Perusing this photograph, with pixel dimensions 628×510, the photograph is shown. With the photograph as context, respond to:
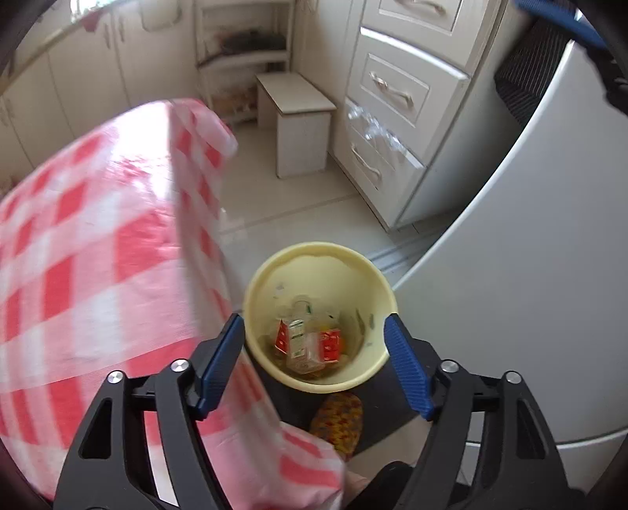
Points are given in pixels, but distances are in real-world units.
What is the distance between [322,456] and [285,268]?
28.4 centimetres

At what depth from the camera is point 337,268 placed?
40.2cm

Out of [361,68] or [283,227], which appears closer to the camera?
[361,68]

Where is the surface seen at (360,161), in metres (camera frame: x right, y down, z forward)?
(0.128, -0.251, 0.603)

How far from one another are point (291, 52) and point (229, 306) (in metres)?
0.974

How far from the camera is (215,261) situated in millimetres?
394

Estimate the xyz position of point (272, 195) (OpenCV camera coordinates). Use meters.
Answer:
(-0.126, -0.189, 0.750)

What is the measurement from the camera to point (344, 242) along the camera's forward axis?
2.270ft

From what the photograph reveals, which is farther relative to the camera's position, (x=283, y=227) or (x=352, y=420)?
(x=283, y=227)

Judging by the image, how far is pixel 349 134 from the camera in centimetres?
63.4

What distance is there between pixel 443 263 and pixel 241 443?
325 millimetres

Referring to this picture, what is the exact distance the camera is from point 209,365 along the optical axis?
0.238ft

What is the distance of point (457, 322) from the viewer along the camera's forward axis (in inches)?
12.48

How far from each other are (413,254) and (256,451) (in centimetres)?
69.5

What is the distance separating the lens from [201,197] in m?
0.378

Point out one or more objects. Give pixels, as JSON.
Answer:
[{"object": "checked tablecloth", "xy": [98, 275]}]

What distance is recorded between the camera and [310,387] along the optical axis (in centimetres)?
27.2

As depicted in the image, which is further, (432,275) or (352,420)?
(352,420)
